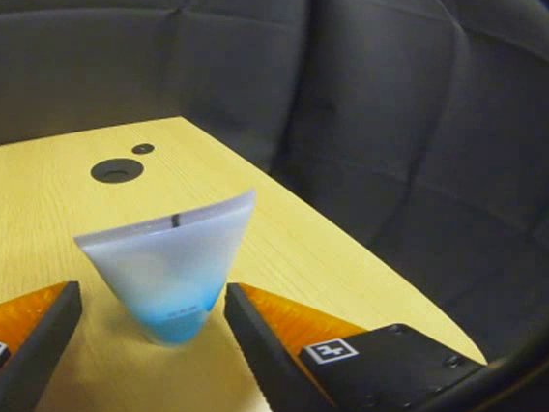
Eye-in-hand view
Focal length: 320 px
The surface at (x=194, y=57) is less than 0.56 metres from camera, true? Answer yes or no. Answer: yes
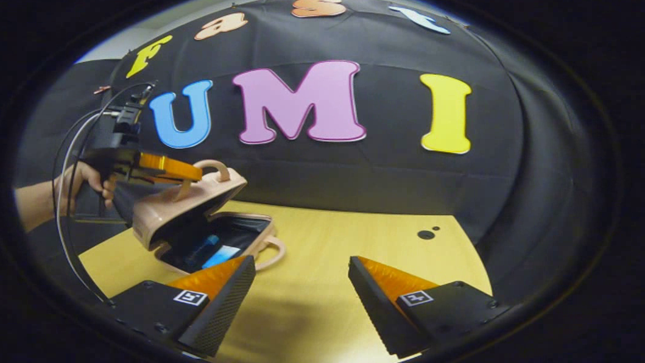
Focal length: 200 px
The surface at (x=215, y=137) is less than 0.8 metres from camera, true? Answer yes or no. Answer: yes
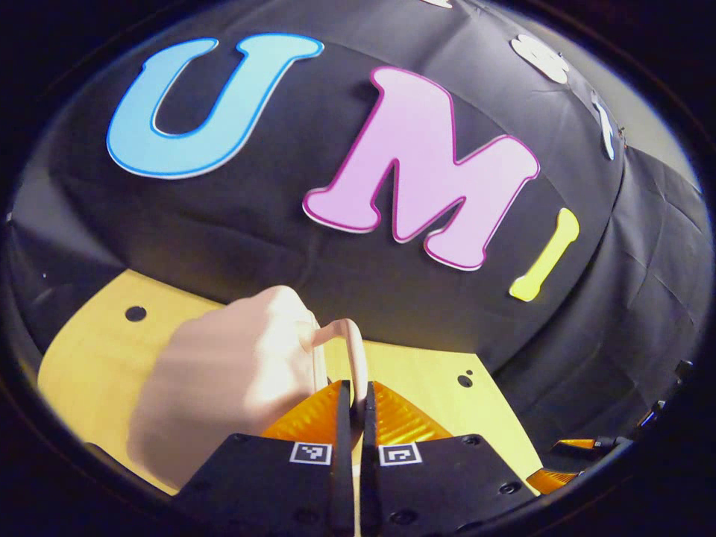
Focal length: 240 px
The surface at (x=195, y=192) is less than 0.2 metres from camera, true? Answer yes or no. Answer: no
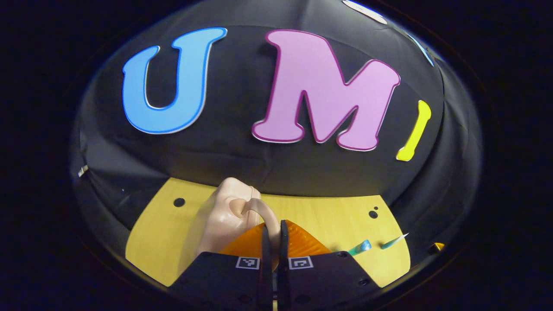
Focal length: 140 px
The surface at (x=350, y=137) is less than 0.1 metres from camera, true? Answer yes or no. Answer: no
